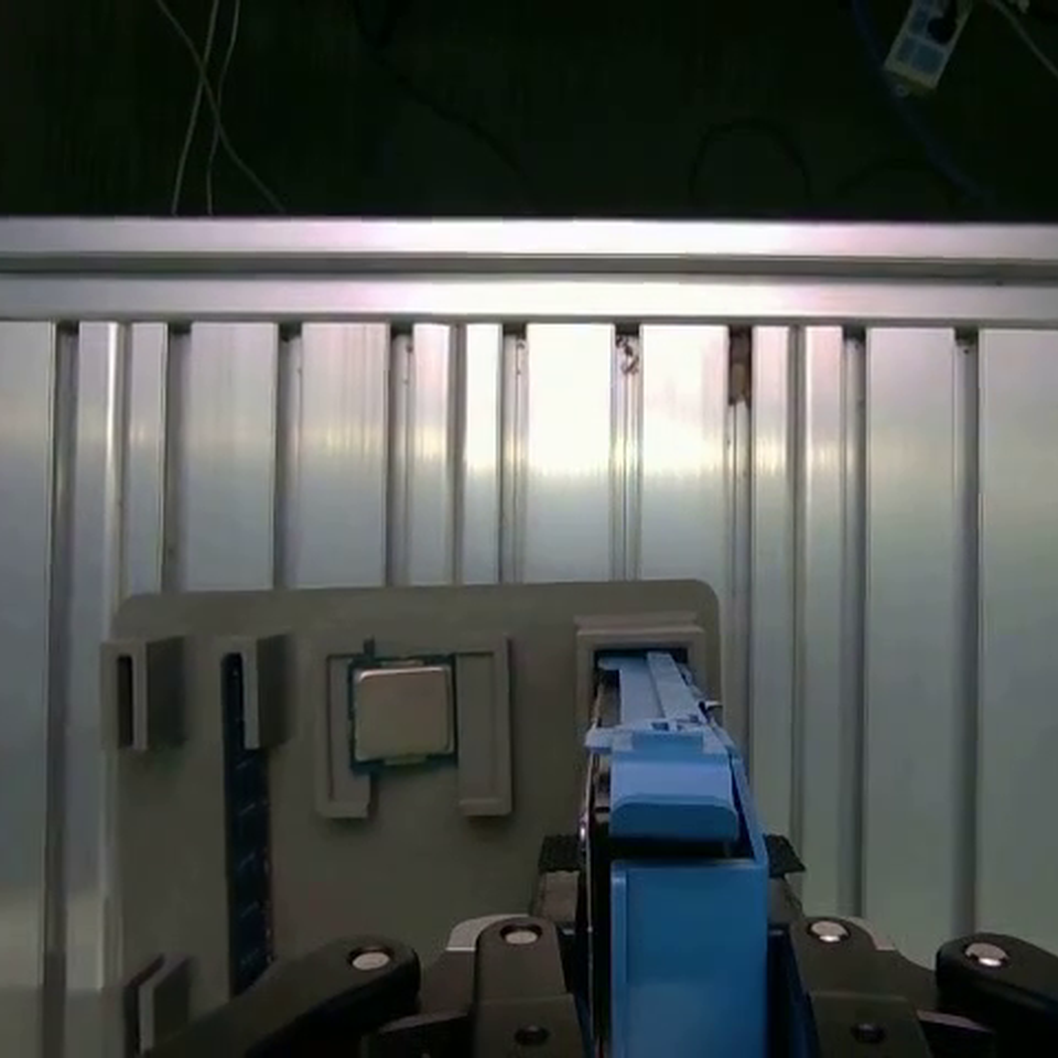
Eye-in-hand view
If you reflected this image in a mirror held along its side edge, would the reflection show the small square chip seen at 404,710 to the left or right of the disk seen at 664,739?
Right.
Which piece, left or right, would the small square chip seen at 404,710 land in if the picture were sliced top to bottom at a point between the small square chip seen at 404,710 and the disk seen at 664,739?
Left.
